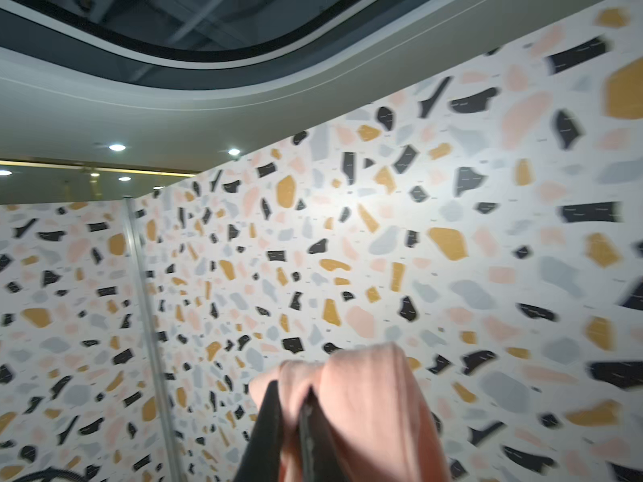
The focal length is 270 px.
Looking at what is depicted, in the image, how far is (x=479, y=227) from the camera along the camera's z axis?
0.44m

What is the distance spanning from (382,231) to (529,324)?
0.24 metres

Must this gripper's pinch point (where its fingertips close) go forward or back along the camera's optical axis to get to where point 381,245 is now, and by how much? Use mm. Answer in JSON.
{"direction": "forward", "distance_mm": 412}

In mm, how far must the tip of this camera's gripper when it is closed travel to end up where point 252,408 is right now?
707

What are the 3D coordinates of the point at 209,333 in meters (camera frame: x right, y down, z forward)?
(-0.317, 0.244, 0.727)

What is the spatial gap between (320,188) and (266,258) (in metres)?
0.20

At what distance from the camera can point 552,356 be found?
16.37 inches

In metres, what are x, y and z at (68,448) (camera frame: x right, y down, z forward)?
(-0.656, 0.504, 0.632)

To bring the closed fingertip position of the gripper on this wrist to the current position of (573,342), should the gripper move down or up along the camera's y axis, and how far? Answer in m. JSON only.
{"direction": "down", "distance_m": 0.077}

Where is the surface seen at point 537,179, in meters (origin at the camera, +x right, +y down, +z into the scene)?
(0.287, -0.078, 0.403)

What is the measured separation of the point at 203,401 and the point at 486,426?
27.52 inches

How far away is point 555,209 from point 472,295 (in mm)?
150

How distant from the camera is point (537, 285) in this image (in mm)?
416

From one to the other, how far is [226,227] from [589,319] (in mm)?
659

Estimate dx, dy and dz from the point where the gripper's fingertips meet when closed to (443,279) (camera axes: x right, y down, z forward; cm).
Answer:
(20.6, 0.9, 37.4)

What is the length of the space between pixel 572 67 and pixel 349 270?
40.0 centimetres

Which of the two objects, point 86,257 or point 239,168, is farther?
point 86,257

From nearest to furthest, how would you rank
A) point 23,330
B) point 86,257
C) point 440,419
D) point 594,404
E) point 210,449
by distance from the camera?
point 594,404 → point 440,419 → point 23,330 → point 86,257 → point 210,449

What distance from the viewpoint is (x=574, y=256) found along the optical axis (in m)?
0.40

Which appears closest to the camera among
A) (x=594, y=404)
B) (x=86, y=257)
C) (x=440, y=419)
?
(x=594, y=404)

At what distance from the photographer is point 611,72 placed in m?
0.36

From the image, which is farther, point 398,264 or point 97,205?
point 97,205

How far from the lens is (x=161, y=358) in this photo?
2.727 ft

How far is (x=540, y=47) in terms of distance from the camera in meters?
0.39

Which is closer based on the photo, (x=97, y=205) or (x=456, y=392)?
(x=456, y=392)

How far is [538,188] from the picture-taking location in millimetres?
404

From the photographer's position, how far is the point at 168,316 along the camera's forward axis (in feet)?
2.61
